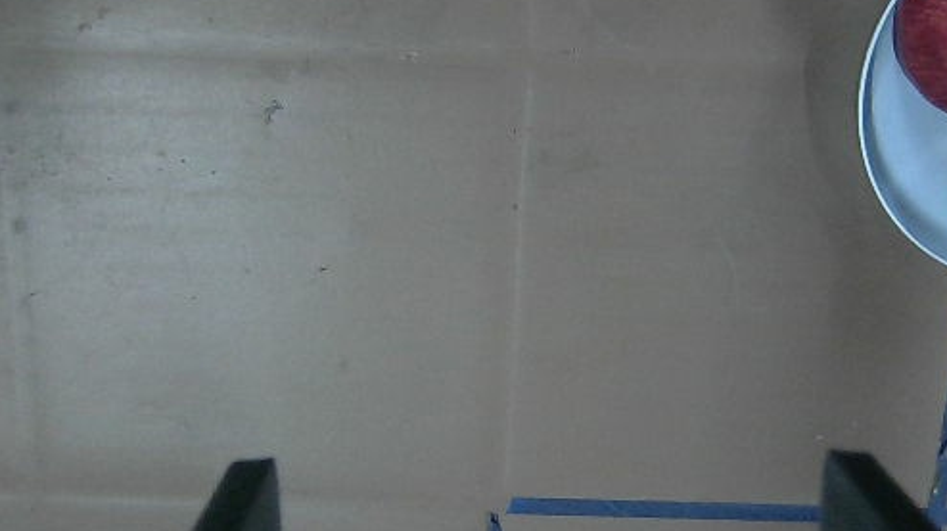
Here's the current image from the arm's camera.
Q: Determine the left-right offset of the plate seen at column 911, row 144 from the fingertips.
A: 192 mm to the right.
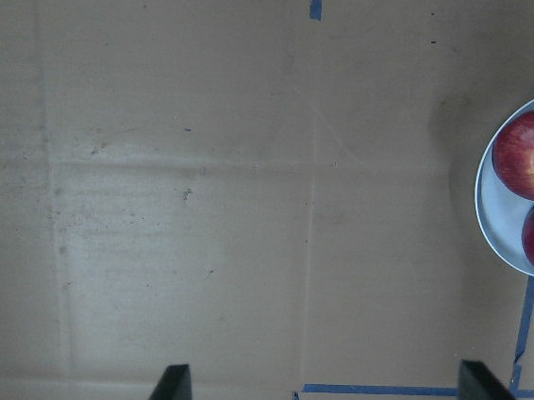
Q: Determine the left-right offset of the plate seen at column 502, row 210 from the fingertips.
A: 193 mm to the right.
